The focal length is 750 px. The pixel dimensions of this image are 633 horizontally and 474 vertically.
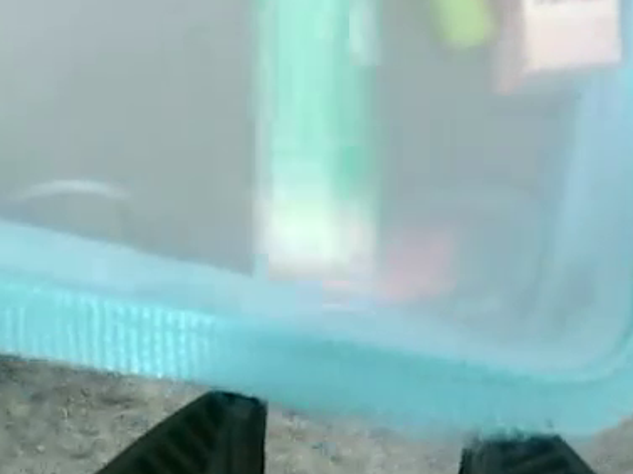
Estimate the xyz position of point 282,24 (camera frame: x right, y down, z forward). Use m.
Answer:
(-0.007, -0.045, 0.163)

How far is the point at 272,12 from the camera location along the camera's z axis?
163mm

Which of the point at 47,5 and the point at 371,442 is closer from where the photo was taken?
the point at 47,5

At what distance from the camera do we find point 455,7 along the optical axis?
165 millimetres

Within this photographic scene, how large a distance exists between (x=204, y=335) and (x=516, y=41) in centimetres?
10.1

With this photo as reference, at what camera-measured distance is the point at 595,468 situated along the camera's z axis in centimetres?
23.1

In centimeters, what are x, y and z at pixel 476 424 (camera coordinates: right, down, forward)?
(2.3, 2.8, 10.9)

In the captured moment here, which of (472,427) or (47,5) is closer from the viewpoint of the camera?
(472,427)

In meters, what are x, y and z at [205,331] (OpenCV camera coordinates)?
(-0.015, 0.013, 0.104)

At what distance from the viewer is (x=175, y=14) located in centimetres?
16.4

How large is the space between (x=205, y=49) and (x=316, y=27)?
0.079ft

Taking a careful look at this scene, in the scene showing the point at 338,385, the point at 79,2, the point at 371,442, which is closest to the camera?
the point at 338,385

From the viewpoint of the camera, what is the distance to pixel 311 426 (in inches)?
9.00

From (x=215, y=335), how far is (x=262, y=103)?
7.4cm

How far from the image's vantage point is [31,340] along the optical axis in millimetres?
108

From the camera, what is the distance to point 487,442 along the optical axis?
11.1 cm

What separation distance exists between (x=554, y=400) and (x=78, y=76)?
11.9 centimetres

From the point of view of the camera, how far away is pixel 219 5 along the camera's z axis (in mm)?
163

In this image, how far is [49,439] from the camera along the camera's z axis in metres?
0.233

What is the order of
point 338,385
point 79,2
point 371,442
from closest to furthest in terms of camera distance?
point 338,385
point 79,2
point 371,442

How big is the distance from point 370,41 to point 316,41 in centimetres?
1.1

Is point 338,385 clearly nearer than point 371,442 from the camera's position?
Yes
